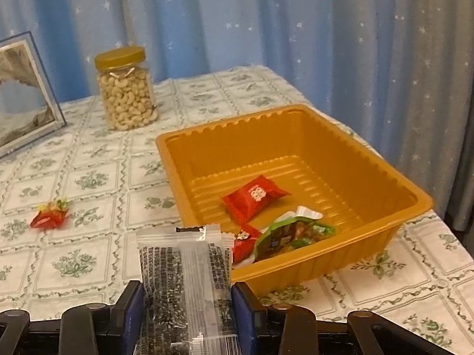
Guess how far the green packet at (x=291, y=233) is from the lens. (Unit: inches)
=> It's roughly 13.6 in from the lens.
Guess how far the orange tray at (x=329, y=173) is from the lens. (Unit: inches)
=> It's roughly 16.7 in from the lens.
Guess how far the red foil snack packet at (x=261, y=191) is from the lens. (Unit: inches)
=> It's roughly 15.8 in from the lens.
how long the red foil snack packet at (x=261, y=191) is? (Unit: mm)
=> Somewhere around 61 mm.
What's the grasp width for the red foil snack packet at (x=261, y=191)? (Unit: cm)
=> roughly 3.4 cm
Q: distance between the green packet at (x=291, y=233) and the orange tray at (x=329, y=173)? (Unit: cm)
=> About 12.7 cm, straight-line.
